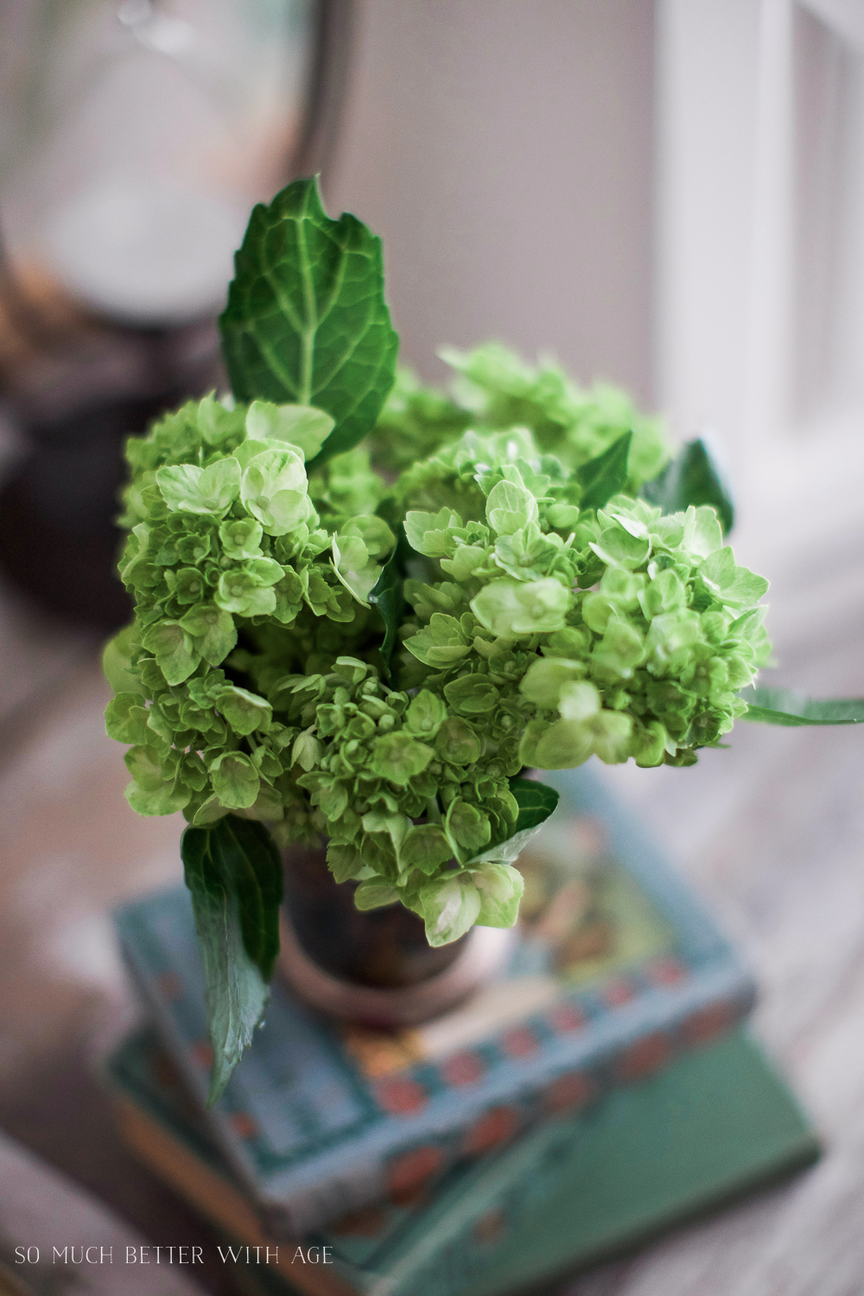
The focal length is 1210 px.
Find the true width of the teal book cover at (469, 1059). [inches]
Around 5.1 inches.
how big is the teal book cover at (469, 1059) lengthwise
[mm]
Around 190 millimeters.
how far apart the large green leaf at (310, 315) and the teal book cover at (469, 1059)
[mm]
Around 254 millimeters.
